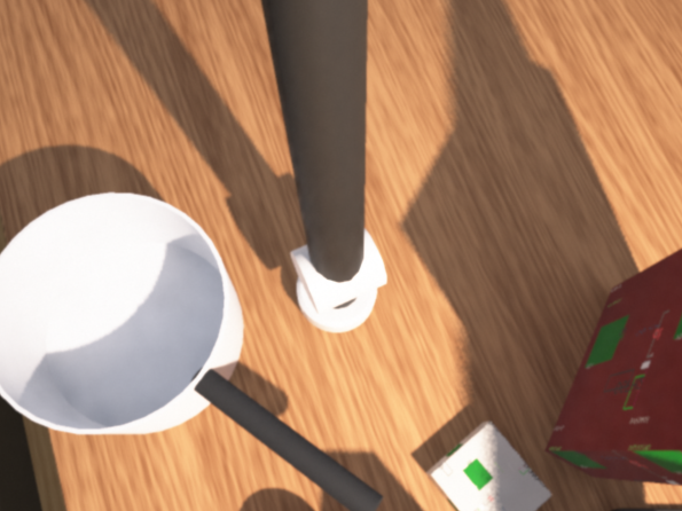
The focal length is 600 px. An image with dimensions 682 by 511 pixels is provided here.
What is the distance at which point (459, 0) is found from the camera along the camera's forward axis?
73.6 centimetres

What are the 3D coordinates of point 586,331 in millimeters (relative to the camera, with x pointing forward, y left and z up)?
(612, -251, -78)

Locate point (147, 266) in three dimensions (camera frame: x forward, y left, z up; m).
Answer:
(0.619, 0.198, -0.011)

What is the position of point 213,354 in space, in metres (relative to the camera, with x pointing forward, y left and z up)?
(0.482, 0.102, -0.079)

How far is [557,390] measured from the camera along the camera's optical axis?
1.945 feet

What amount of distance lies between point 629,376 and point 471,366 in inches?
6.29

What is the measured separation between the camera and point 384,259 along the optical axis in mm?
631

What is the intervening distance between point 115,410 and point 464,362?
1.120 ft

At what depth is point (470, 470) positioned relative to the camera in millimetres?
539

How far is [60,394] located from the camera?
1.878 ft

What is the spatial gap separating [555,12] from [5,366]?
0.703m

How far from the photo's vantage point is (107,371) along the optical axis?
58.5 cm

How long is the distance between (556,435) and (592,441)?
0.086 meters

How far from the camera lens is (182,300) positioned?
608 millimetres

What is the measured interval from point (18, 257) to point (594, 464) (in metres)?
0.525

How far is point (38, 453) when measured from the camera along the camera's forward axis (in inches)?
48.94

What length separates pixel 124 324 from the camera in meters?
0.599
